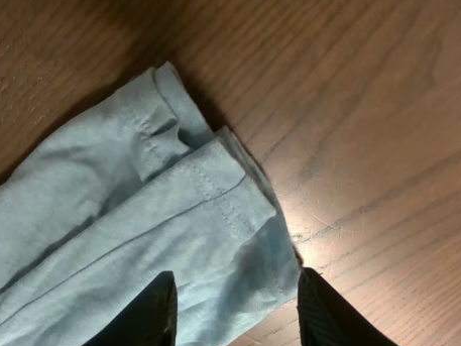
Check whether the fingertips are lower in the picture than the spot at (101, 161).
yes
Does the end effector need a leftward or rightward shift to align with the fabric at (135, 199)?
left
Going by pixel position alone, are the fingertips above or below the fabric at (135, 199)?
below
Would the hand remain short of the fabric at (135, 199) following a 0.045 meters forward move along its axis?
yes
